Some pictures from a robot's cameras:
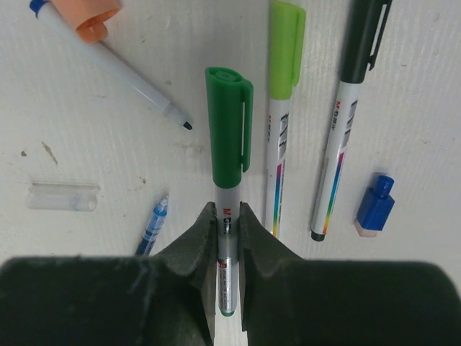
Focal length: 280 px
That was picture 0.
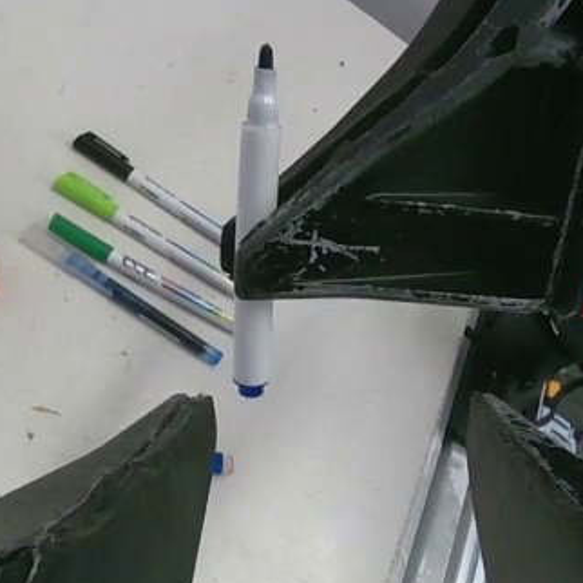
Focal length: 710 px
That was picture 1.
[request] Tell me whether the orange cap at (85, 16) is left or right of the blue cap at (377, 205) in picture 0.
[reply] left
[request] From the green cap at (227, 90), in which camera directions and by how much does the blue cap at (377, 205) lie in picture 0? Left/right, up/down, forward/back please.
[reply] 8.6 centimeters to the right, then 4.2 centimeters down, then 8.0 centimeters forward
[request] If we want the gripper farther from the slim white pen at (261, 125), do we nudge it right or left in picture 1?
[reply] right
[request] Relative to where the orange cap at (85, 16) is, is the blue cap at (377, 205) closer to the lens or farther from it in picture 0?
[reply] farther
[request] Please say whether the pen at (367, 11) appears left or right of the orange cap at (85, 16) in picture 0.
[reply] right
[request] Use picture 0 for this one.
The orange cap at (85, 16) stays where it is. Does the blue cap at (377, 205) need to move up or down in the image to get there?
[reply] up
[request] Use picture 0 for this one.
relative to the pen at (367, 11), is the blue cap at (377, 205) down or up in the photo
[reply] down
